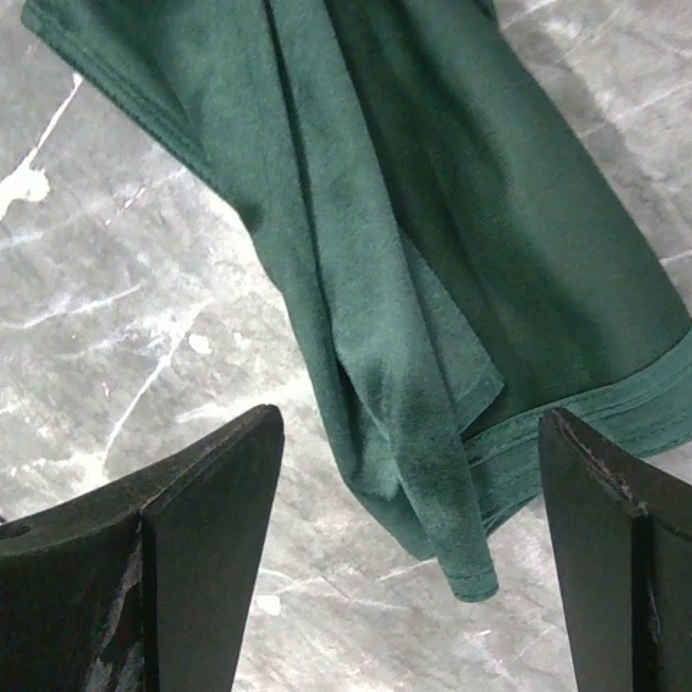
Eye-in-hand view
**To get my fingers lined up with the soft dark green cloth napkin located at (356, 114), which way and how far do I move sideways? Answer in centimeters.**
left 1.6cm

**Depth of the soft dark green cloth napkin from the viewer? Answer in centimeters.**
about 17.3cm

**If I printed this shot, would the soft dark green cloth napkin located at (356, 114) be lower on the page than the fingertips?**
no

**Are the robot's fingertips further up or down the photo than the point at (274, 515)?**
up

